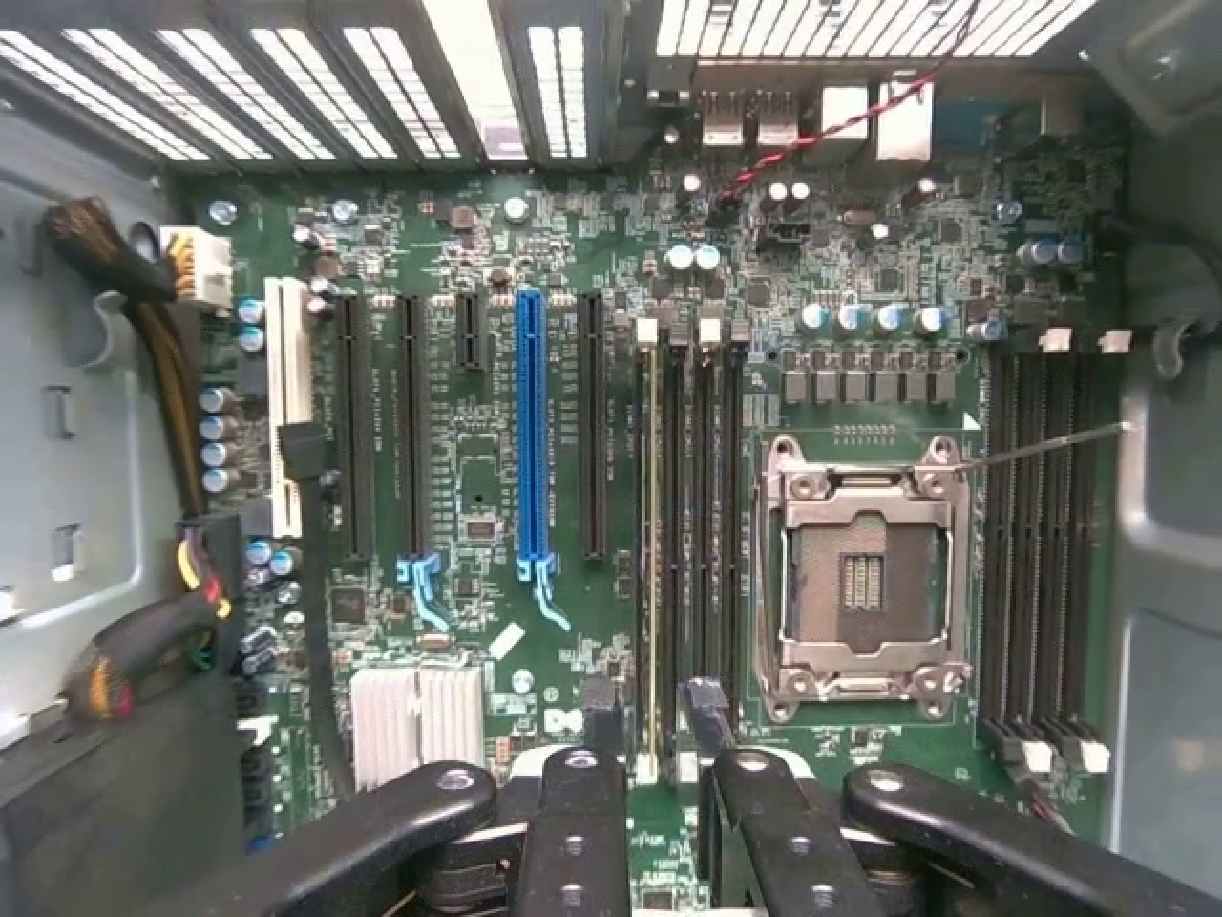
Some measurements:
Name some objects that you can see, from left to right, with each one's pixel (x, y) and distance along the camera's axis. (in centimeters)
white connector slot: [203, 262]; 24.0 cm
white connector slot: [287, 333]; 24.6 cm
black cable: [302, 444]; 24.4 cm
black memory slot: [354, 415]; 25.5 cm
black memory slot: [413, 390]; 25.4 cm
black expansion slot: [470, 321]; 25.4 cm
blue expansion slot: [535, 560]; 25.7 cm
black memory slot: [592, 358]; 25.7 cm
green motherboard: [636, 430]; 26.3 cm
black memory slot: [642, 449]; 26.2 cm
black memory slot: [673, 436]; 26.3 cm
black memory slot: [705, 654]; 26.8 cm
black memory slot: [730, 558]; 26.7 cm
black memory slot: [1003, 392]; 26.3 cm
black memory slot: [1028, 558]; 26.7 cm
black memory slot: [1060, 390]; 26.3 cm
black memory slot: [1087, 371]; 26.2 cm
black cable: [1207, 253]; 22.6 cm

